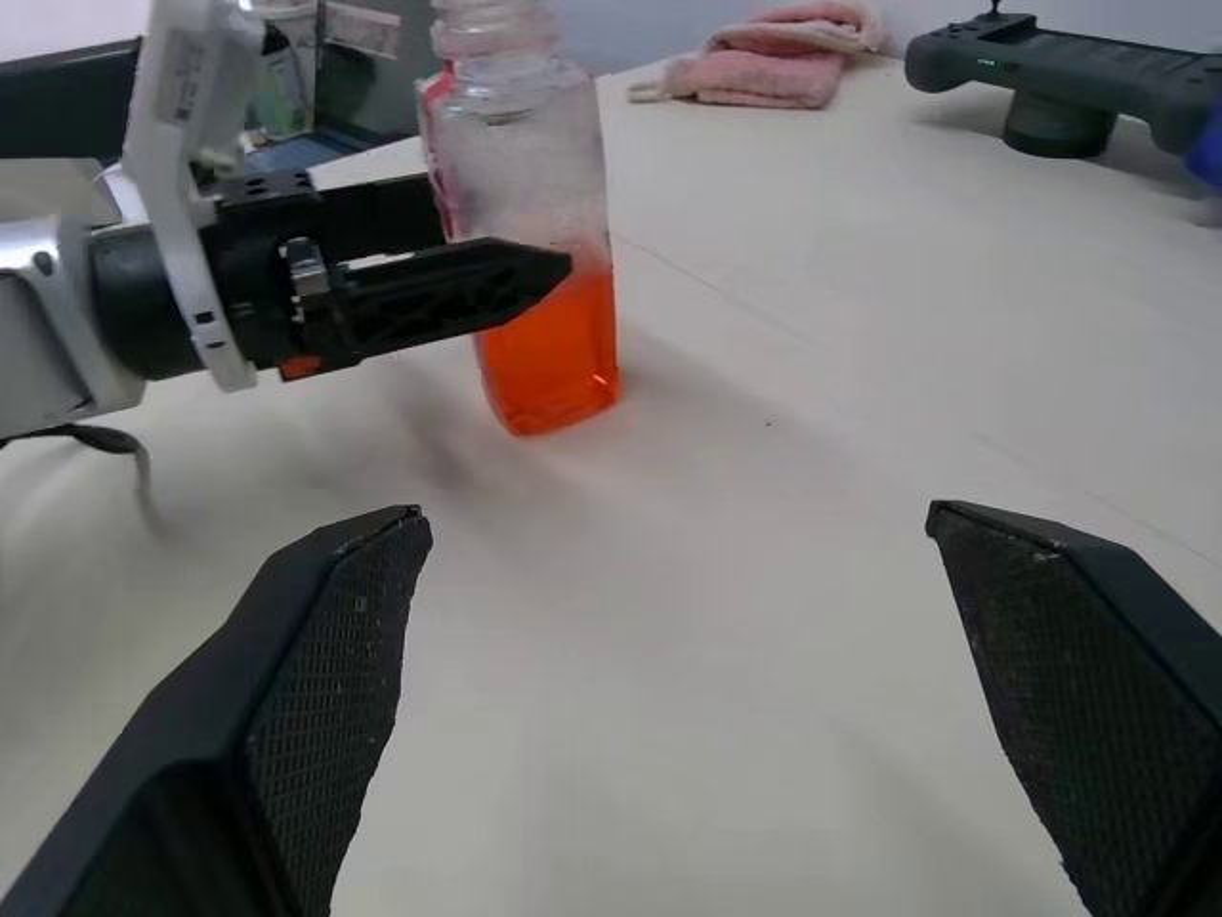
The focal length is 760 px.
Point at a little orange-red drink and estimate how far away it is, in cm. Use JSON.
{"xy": [552, 352], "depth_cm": 29.0}
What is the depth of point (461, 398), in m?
0.326
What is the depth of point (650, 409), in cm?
31.1
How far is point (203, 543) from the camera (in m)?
0.269
